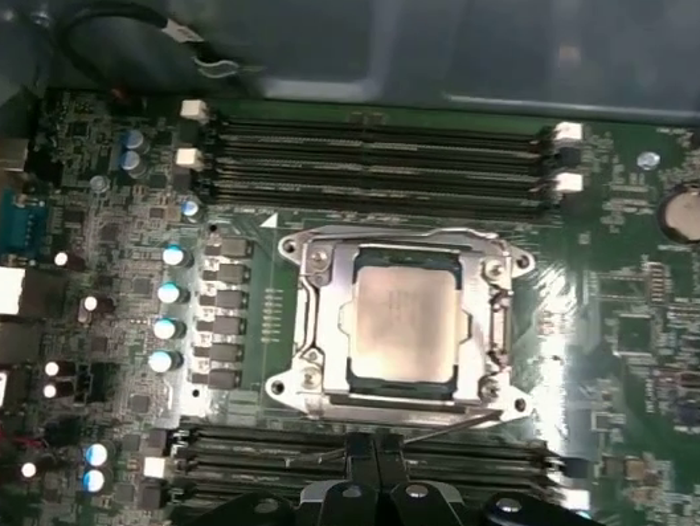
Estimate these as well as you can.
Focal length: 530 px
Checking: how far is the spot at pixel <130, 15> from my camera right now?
167 mm.
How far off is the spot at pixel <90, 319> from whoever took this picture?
206 mm.
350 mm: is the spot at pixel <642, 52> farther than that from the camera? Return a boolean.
False
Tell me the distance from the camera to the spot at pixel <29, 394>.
199 mm.
